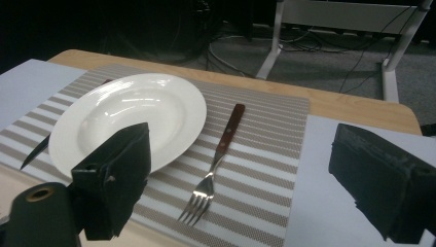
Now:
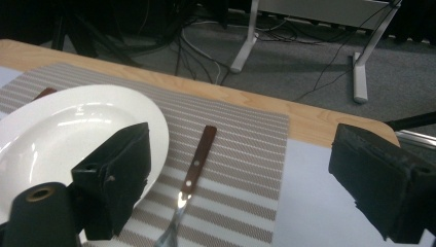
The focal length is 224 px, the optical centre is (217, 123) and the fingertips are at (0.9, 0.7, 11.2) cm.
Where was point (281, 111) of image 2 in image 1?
[302, 96]
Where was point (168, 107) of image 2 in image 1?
[203, 93]
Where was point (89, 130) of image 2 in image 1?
[145, 105]
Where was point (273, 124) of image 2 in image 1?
[294, 104]
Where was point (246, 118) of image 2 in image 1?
[270, 100]
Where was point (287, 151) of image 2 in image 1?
[307, 124]
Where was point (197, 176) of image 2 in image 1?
[229, 140]
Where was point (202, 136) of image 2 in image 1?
[232, 112]
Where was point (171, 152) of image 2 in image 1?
[206, 124]
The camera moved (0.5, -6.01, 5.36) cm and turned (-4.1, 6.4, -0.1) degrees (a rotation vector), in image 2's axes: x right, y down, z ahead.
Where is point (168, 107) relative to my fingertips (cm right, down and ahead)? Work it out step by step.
Same point in image 1: (203, 93)
Lens distortion: small
With the camera's turn undone = (203, 93) rotated by (4.1, -6.4, 0.1) degrees = (177, 76)
Shift in y = 76 - 107 = -31 px
Pixels from centre = 76 - 123 = -47 px
Depth = (focal length * move down - pixels from centre * move ahead) / shift = (224 * (-6.01) - (-47) * 5.36) / (-31) = (-1346.24 - (-251.92)) / (-31) = -1094.32 / (-31) = 35.3 cm
Right of the camera = (x - centre x) * depth / focal length = (168 - 217) * 35.3 / 224 = -7.7 cm
Down from the camera = (y - centre y) * depth / focal length = (107 - 123) * 35.3 / 224 = -2.5 cm
Offset = (right, down, depth) - fingertips = (-7.7, -2.5, 35.3) - (0.9, 0.7, 11.2) = (-8.6, -3.2, 24.1) cm
Between the fingers? no
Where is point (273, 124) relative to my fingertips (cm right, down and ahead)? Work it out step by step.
Same point in image 1: (294, 104)
Lens distortion: small
With the camera's turn undone = (294, 104) rotated by (4.1, -6.4, 0.1) degrees = (268, 89)
Shift in y = 89 - 124 = -35 px
Pixels from centre = 89 - 123 = -34 px
Depth = (focal length * move down - pixels from centre * move ahead) / shift = (224 * (-6.01) - (-34) * 5.36) / (-35) = (-1346.24 - (-182.24)) / (-35) = -1164 / (-35) = 33.3 cm
Right of the camera = (x - centre x) * depth / focal length = (273 - 217) * 33.3 / 224 = 8.3 cm
Down from the camera = (y - centre y) * depth / focal length = (124 - 123) * 33.3 / 224 = 0.1 cm
Offset = (right, down, depth) - fingertips = (8.3, 0.1, 33.3) - (0.9, 0.7, 11.2) = (7.4, -0.6, 22.1) cm
Between the fingers? no
